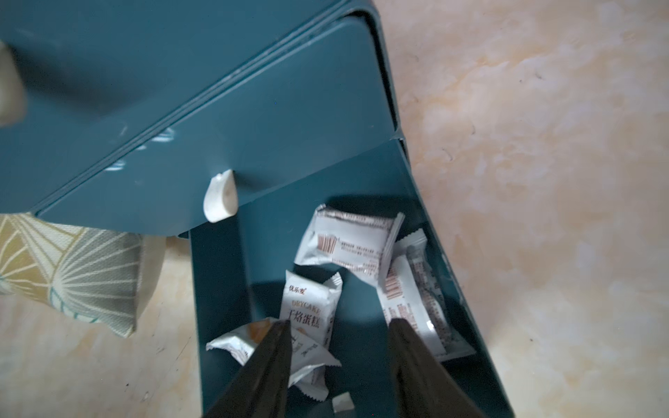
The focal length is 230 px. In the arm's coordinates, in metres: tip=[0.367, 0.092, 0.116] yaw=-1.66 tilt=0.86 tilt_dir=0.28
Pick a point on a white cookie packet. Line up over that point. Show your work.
White cookie packet: pixel (310, 301)
Going straight down, the gripper lands at: (388, 315)
Error right in the picture: about -0.060 m
Error up in the picture: about 0.009 m
Picture right, in the arm's axes = (cos(yaw), sin(yaw)) = (cos(-1.66), sin(-1.66)) = (-0.089, -0.996)
Picture up, in the arm's axes = (-sin(yaw), cos(yaw)) = (0.996, -0.089)
Move = error right * picture right + error up * picture up = -0.060 * (-0.089, -0.996) + 0.009 * (0.996, -0.089) = (0.014, 0.059) m
Target = tip + move = (0.367, 0.092) + (0.014, 0.059) = (0.381, 0.151) m
Length of the move = sqrt(0.014^2 + 0.059^2) = 0.061 m
Already lined up (within 0.02 m)? 0.061 >= 0.02, so no
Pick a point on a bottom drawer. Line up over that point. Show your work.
Bottom drawer: pixel (245, 248)
Going straight down, the gripper lands at: (388, 315)
Error right in the picture: about -0.144 m
Error up in the picture: about 0.054 m
Picture right, in the arm's axes = (cos(yaw), sin(yaw)) = (cos(-1.66), sin(-1.66)) = (-0.089, -0.996)
Picture up, in the arm's axes = (-sin(yaw), cos(yaw)) = (0.996, -0.089)
Move = error right * picture right + error up * picture up = -0.144 * (-0.089, -0.996) + 0.054 * (0.996, -0.089) = (0.067, 0.139) m
Target = tip + move = (0.367, 0.092) + (0.067, 0.139) = (0.434, 0.231) m
Length of the move = sqrt(0.067^2 + 0.139^2) = 0.154 m
Already lined up (within 0.02 m)? 0.154 >= 0.02, so no
